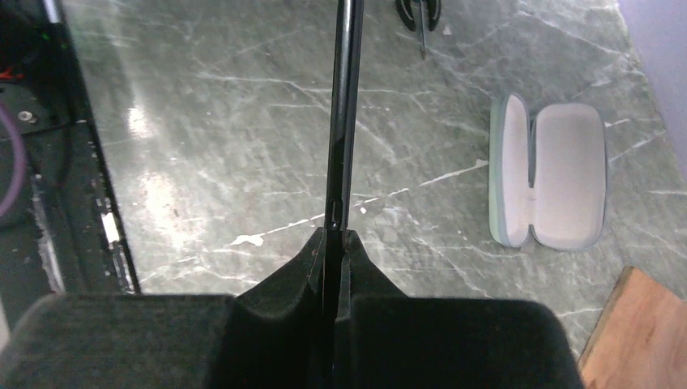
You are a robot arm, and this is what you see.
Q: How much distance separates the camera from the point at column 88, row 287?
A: 36.1 cm
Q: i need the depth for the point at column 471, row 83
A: 45.3 cm
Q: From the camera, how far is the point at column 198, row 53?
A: 40.6 cm
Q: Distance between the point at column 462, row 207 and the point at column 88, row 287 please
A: 42.5 cm
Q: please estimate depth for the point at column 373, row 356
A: 3.0 cm
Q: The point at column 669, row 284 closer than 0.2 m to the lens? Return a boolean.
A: false
